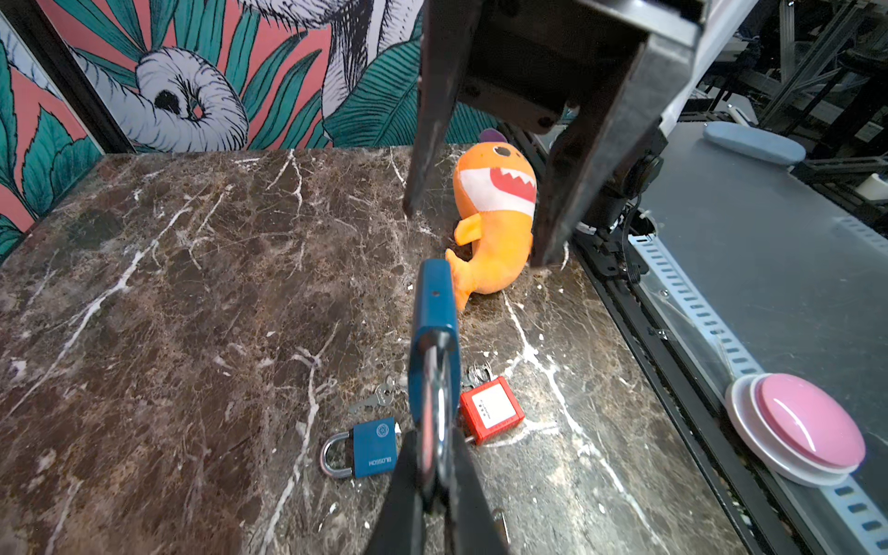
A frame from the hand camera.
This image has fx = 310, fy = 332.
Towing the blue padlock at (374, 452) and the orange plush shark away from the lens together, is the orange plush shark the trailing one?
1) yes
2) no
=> 2
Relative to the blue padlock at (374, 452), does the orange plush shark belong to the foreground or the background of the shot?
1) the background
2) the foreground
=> 1
